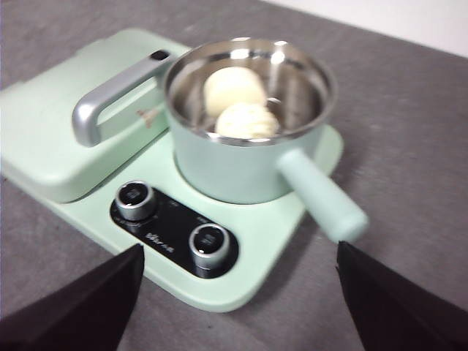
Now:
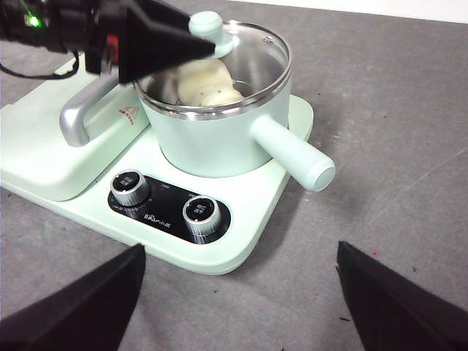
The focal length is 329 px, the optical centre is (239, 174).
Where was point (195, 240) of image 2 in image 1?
[197, 272]
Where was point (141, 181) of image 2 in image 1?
[149, 197]
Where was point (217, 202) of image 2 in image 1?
[228, 234]
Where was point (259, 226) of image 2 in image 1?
[269, 267]
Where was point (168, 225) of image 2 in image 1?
[171, 250]
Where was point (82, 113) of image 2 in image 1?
[98, 111]
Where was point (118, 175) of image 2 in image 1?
[126, 185]
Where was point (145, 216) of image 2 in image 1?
[148, 235]
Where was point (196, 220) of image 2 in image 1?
[202, 251]
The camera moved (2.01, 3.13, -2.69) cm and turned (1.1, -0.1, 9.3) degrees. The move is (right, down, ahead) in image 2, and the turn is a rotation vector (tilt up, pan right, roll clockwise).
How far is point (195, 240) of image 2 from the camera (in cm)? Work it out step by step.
Same point in image 1: (197, 272)
Lens distortion: small
Corrected for the turn = (197, 272) rotated by (-1.1, 0.1, -9.3) degrees = (214, 284)
Parallax in y = 284 - 240 = 44 px
Pixels from centre = 284 - 174 = 110 px
Depth = (focal length * move down - pixels from centre * move ahead) / parallax = (329 * 3.13 - 110 * (-2.69)) / 44 = (1029.77 - (-295.9)) / 44 = 1325.67 / 44 = 30.1 cm
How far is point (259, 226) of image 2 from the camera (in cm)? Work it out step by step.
Same point in image 1: (269, 267)
Lens distortion: small
Corrected for the turn = (269, 267) rotated by (-1.1, 0.1, -9.3) degrees = (285, 268)
Parallax in y = 268 - 226 = 42 px
Pixels from centre = 268 - 174 = 94 px
Depth = (focal length * move down - pixels from centre * move ahead) / parallax = (329 * 3.13 - 94 * (-2.69)) / 42 = (1029.77 - (-252.86)) / 42 = 1282.63 / 42 = 30.5 cm
